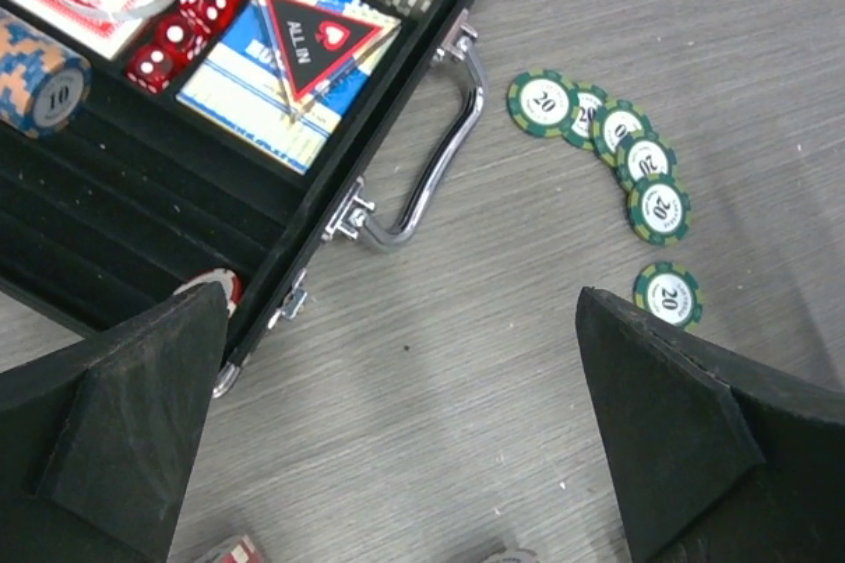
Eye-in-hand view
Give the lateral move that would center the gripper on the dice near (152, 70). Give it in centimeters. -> left by 11.0 cm
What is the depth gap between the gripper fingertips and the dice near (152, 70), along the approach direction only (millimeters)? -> 141 mm
